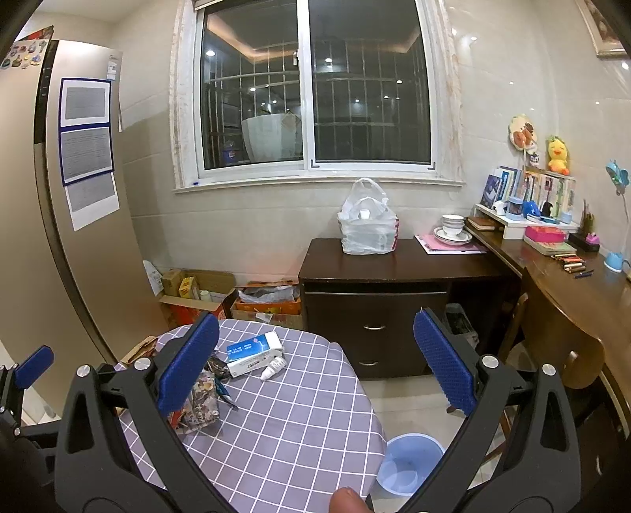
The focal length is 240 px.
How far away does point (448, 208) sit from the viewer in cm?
113.0

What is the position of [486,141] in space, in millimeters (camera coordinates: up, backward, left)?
(527, -958, -875)

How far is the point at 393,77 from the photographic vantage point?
1007mm

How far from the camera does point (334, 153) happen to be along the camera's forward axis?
47.47 inches

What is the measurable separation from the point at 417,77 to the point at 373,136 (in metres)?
0.43

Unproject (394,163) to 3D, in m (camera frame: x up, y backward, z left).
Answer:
(0.414, -1.172, -0.402)

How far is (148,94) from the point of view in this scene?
3.404 ft

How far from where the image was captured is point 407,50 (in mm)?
926

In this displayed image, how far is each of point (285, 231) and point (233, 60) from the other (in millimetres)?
1088

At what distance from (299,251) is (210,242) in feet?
1.81

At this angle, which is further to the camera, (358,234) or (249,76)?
(249,76)

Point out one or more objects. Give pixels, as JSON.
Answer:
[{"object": "blue bin", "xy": [408, 462]}]

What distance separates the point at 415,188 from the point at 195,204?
3.993 feet

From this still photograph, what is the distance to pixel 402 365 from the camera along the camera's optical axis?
3.312ft

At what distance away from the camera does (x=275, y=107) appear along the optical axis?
1.19 metres

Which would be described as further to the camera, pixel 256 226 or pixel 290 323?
pixel 256 226

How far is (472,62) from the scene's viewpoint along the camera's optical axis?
80.0 centimetres
